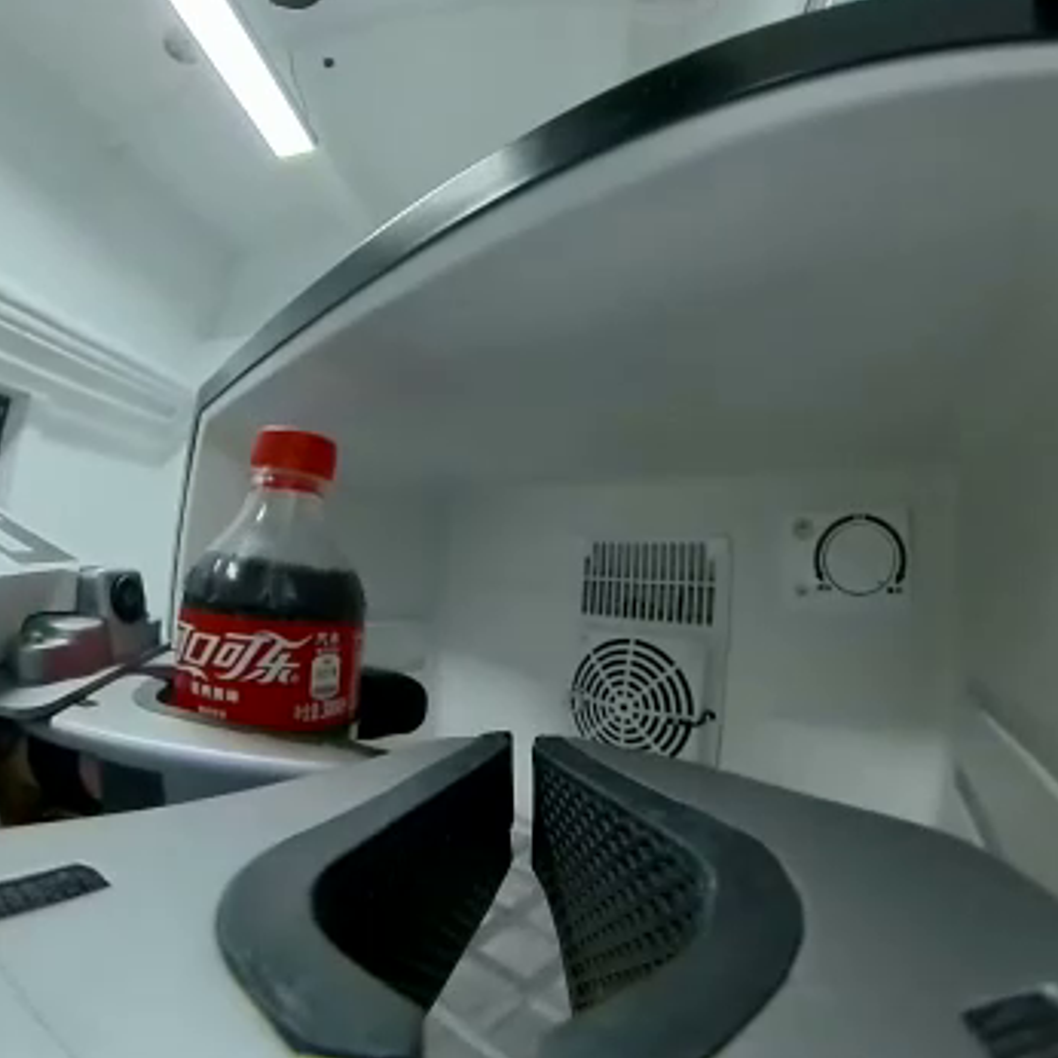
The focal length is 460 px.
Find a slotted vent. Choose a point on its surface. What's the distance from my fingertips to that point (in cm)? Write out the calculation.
Where the fingertips would meet: pixel (493, 722), depth ≈ 10.7 cm
Slotted vent: pixel (652, 582), depth ≈ 26.5 cm
Forward = object depth − fingertip depth = 26.5 − 10.7 = 15.8 cm
Right of the fingertips ≈ 8.4 cm
Down from the fingertips ≈ -0.7 cm
Straight-line distance = √(forward² + right² + down²) = √(15.8² + 8.4² + (-0.7)²) = 17.9 cm
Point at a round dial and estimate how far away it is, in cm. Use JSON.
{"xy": [863, 554], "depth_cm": 19.3}
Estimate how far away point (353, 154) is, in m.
2.12
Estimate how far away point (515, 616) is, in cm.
32.5
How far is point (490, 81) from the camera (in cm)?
174.3
